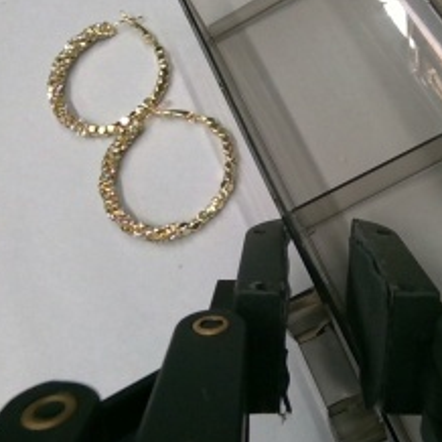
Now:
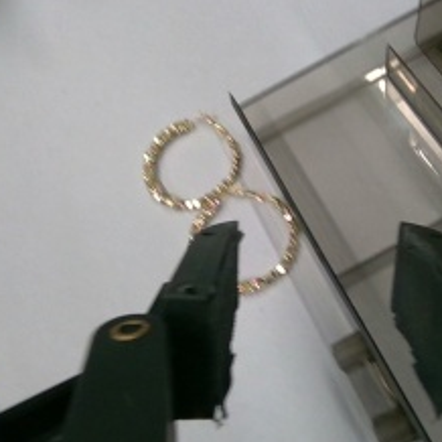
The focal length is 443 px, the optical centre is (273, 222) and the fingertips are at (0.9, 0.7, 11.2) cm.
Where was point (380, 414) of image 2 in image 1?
[346, 402]
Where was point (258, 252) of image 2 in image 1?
[185, 188]
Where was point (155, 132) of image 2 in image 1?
[68, 39]
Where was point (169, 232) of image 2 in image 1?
[77, 165]
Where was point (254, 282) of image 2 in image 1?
[177, 228]
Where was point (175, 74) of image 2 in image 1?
out of view
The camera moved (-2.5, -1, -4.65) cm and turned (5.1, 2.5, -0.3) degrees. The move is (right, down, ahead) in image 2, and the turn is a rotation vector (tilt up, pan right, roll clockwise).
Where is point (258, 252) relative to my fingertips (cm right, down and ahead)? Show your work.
Match in image 1: (185, 188)
Lens distortion: small
Without the rotation = (185, 188) rotated by (-5.1, -2.5, 0.3) degrees = (165, 227)
Parallax in x = 165 - 258 = -93 px
Pixels from centre = 165 - 273 = -108 px
Depth = (focal length * move right - pixels from centre * move ahead) / parallax = (443 * (-2.5) - (-108) * (-4.65)) / (-93) = (-1107.5 - 502.2) / (-93) = -1609.7 / (-93) = 17.3 cm
Right of the camera = (x - centre x) * depth / focal length = (258 - 273) * 17.3 / 443 = -0.6 cm
Down from the camera = (y - centre y) * depth / focal length = (252 - 222) * 17.3 / 443 = 1.2 cm
Offset = (right, down, depth) - fingertips = (-0.6, 1.2, 17.3) - (0.9, 0.7, 11.2) = (-1.5, 0.5, 6.1) cm
If I closed now, would that point be between the fingertips? no
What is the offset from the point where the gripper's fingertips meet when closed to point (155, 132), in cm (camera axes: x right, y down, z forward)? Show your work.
Match in image 1: (68, 39)
Lens distortion: small
Without the rotation = (68, 39) rotated by (-5.1, -2.5, 0.3) degrees = (52, 79)
Parallax in x = 52 - 155 = -103 px
Pixels from centre = 52 - 273 = -221 px
Depth = (focal length * move right - pixels from centre * move ahead) / parallax = (443 * (-2.5) - (-221) * (-4.65)) / (-103) = (-1107.5 - 1027.65) / (-103) = -2135.15 / (-103) = 20.7 cm
Right of the camera = (x - centre x) * depth / focal length = (155 - 273) * 20.7 / 443 = -5.5 cm
Down from the camera = (y - centre y) * depth / focal length = (132 - 222) * 20.7 / 443 = -4.2 cm
Offset = (right, down, depth) - fingertips = (-5.5, -4.2, 20.7) - (0.9, 0.7, 11.2) = (-6.4, -4.9, 9.5) cm
If I closed now, would that point be between the fingertips? no
